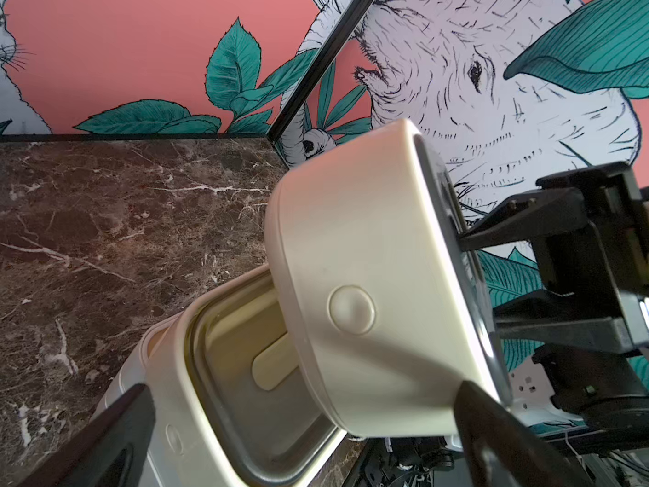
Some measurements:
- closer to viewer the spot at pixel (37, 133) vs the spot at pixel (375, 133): The spot at pixel (375, 133)
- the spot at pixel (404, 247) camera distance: 3.6 in
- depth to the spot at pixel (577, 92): 22.9 in
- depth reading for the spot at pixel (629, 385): 12.9 in
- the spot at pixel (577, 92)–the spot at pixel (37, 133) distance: 38.0 in
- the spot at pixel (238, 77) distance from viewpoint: 27.5 in
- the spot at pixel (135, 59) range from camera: 20.0 in
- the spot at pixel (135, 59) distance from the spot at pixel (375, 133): 23.7 in
